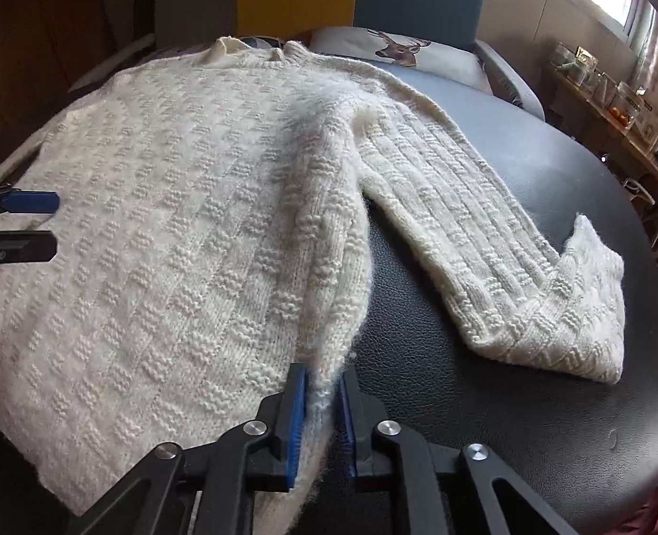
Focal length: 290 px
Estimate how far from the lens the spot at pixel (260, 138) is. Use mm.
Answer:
About 202 millimeters.
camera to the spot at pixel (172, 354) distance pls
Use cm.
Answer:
About 11.7 centimeters.
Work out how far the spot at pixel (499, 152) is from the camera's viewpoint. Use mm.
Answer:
About 249 millimeters.
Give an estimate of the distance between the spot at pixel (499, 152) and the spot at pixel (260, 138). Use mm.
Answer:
About 234 millimeters.
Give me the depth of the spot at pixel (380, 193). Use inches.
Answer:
About 7.2 inches.
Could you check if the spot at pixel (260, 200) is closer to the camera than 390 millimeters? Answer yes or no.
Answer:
Yes.
